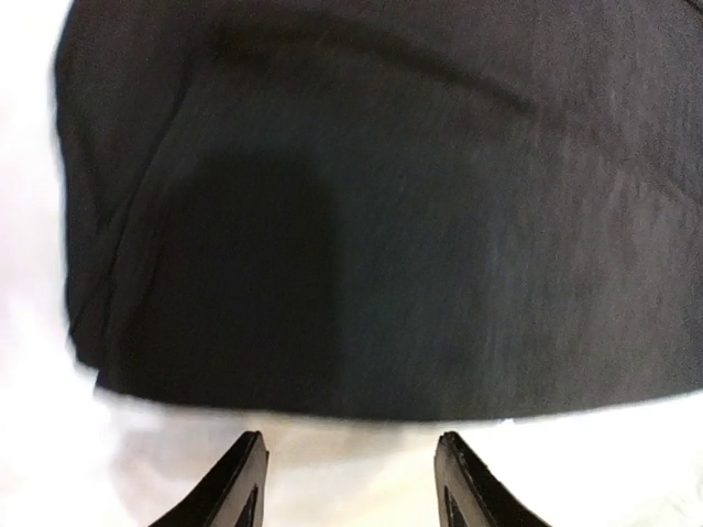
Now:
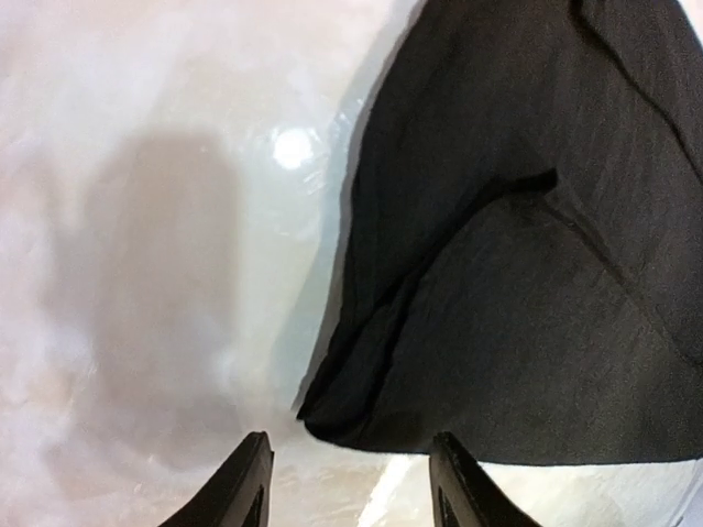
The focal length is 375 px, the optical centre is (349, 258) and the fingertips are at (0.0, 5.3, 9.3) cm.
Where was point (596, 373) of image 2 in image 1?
[563, 272]
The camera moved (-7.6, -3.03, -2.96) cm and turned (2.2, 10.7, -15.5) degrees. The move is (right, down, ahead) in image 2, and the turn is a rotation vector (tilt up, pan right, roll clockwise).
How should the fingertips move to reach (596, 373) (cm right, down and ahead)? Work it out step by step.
In image 1: (563, 272)
Lens distortion: too large to triangulate
Estimated depth: about 14.3 cm
Right of the camera: about 11.5 cm
Down from the camera: about 5.4 cm
Offset = (right, down, depth) - fingertips = (11.5, 5.4, 14.3) - (0.0, 5.3, 9.3) = (11.5, 0.1, 5.0) cm
Would closing now pinch that exact spot? no
